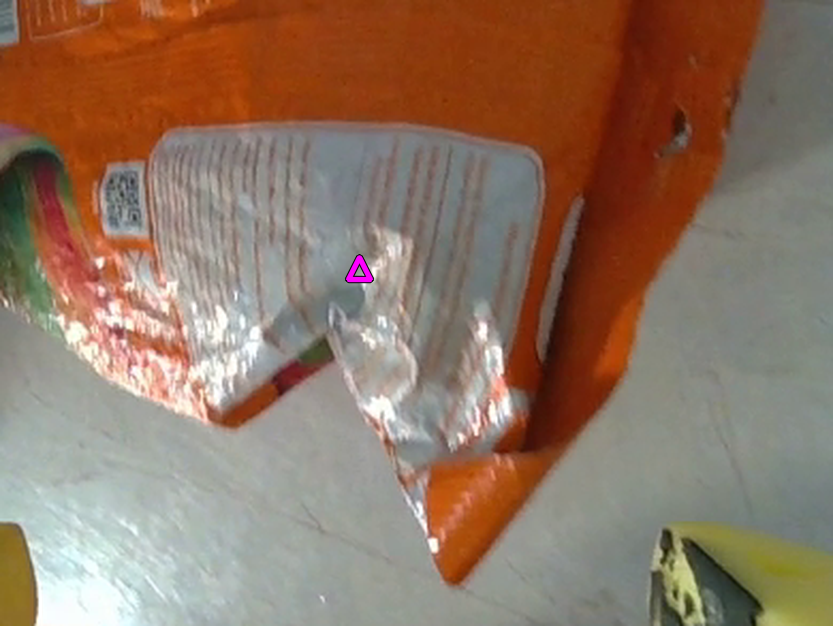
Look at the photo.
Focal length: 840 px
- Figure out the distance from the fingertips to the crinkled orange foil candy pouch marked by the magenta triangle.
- 1.4 inches
